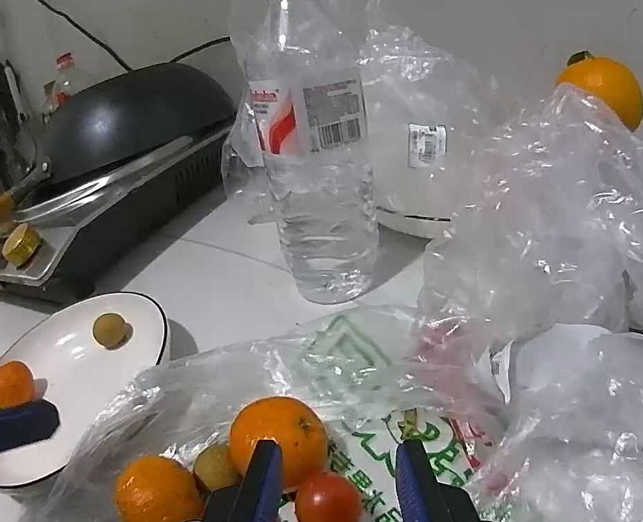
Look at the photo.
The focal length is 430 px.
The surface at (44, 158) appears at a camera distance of 17.4 in.
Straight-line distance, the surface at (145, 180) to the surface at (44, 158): 7.0 in.
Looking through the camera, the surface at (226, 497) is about 3.4 in away.
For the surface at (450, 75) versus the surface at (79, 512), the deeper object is the surface at (450, 75).
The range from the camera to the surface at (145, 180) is 15.9 in.
